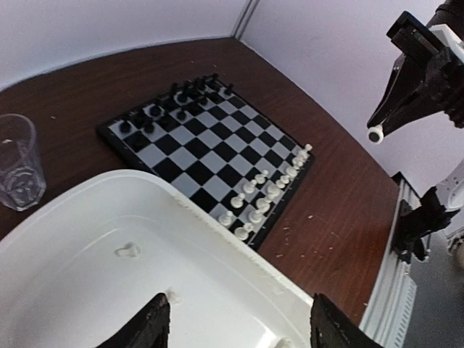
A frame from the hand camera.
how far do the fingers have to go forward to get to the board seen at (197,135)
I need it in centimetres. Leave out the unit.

30

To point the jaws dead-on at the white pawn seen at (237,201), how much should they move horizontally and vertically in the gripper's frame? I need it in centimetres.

1 to the left; 7 down

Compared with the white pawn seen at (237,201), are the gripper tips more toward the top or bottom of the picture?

bottom

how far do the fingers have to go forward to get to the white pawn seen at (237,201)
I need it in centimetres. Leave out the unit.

22

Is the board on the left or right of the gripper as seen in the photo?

left

